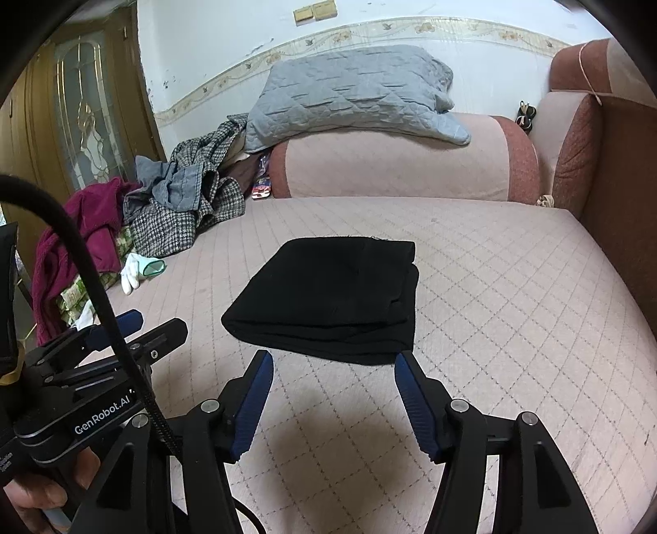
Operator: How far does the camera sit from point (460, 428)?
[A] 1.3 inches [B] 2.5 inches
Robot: B
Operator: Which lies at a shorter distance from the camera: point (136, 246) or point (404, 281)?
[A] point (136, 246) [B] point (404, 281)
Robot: B
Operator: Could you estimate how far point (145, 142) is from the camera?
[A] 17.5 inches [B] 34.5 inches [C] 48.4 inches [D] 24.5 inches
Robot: B
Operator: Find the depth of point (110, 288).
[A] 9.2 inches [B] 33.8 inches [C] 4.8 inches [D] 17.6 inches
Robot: D
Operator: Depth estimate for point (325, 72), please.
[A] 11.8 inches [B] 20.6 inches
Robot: B
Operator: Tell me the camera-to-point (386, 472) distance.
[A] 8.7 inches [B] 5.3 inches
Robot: B
